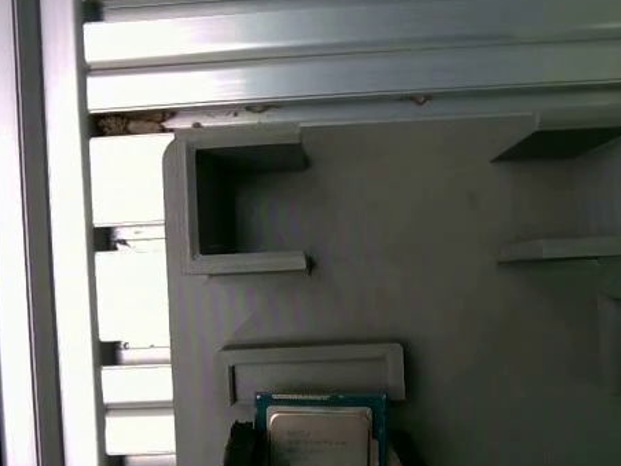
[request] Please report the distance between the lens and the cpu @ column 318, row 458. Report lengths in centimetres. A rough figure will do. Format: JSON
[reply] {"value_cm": 15}
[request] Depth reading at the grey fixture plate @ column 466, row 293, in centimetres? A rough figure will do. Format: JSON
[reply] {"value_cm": 18}
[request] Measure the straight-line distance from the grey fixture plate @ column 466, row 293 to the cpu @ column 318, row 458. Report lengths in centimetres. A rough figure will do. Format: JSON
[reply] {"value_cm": 7}
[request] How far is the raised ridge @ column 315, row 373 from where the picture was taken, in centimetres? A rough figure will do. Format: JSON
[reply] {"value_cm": 17}
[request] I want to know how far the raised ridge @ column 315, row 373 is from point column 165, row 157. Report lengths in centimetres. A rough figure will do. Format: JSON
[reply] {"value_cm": 9}
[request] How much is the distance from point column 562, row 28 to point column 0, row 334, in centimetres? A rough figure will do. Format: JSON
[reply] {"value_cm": 22}
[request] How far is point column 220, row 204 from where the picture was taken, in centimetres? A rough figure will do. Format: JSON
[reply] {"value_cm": 17}
